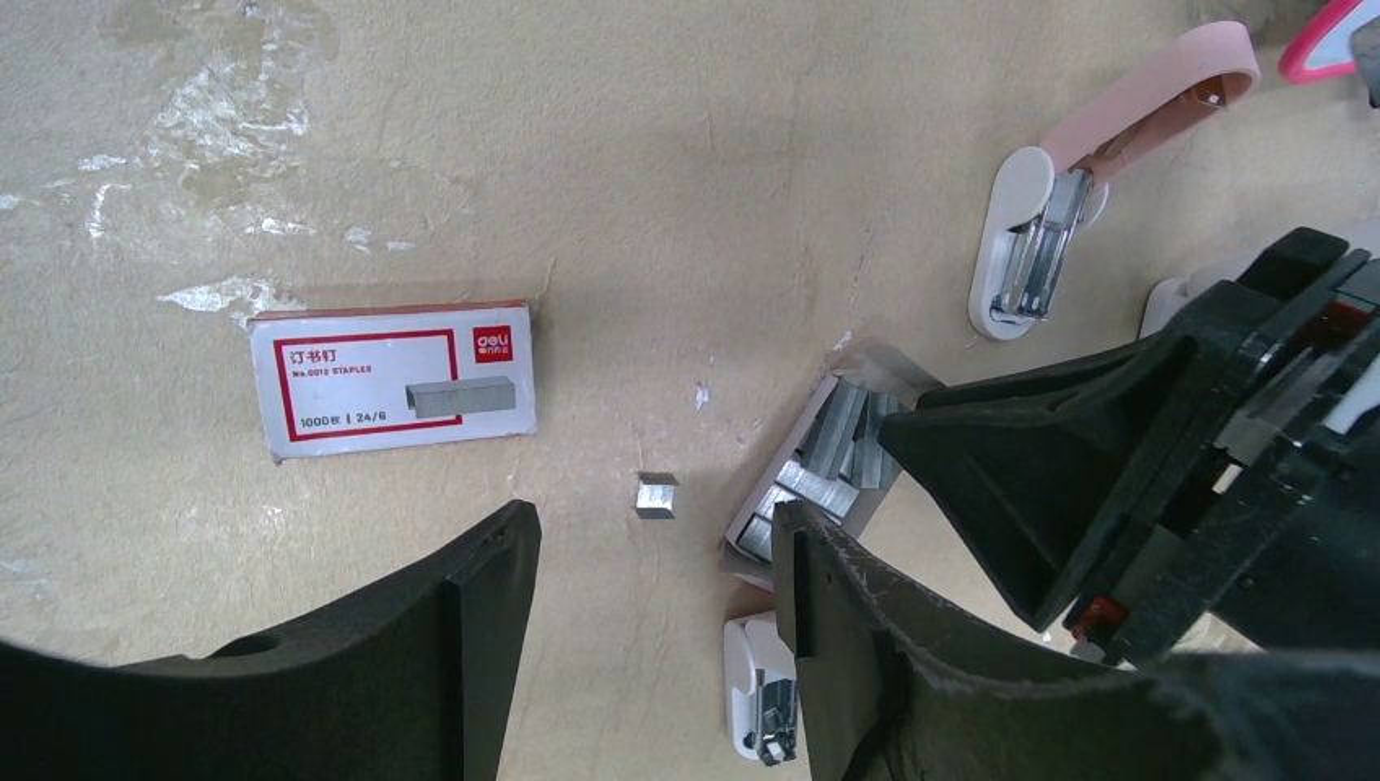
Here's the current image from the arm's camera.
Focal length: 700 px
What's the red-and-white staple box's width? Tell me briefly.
3.7 cm wide.
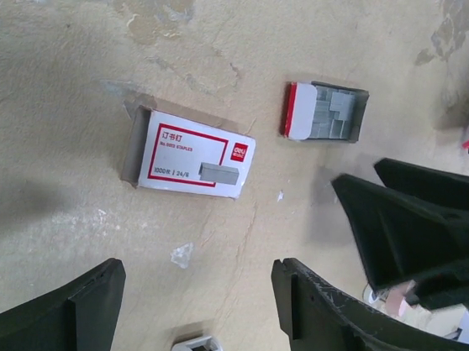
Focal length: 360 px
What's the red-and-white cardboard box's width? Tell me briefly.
3.6 cm wide.
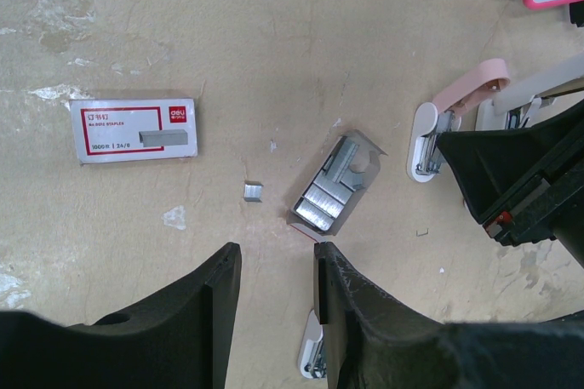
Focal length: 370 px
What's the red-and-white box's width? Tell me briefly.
3.6 cm wide.
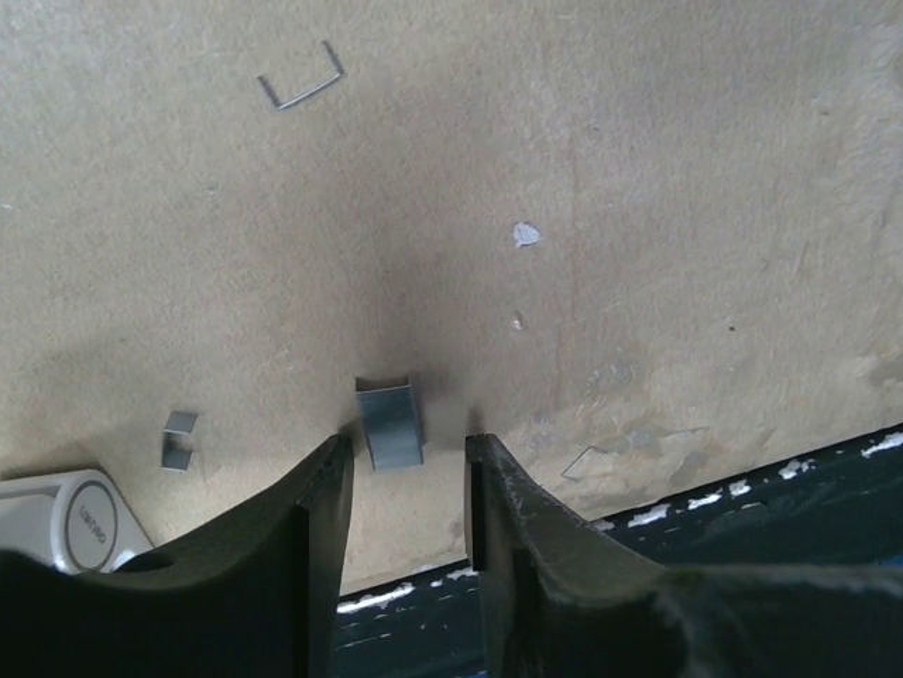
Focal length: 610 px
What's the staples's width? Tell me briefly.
1.5 cm wide.
